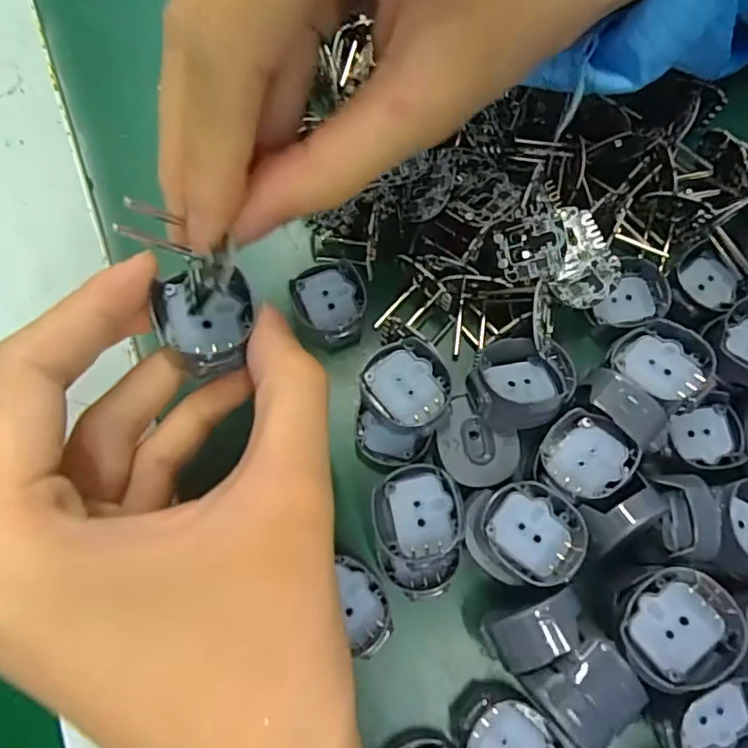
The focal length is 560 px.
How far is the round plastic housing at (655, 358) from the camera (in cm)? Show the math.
Edge pixels: (625, 333), (708, 392)
Real size: about 3.2 cm
Size in the image = sqrt((708 - 625)^2 + (392 - 333)^2) = 102 px
Depth = focal length * real size / size in the image = 560 * 3.2 / 102 = 17.6 cm
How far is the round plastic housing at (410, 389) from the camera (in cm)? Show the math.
Edge pixels: (411, 338), (411, 429)
Real size: about 2.8 cm
Size in the image = 429 - 338 = 91 px
Depth = focal length * real size / size in the image = 560 * 2.8 / 91 = 17.2 cm
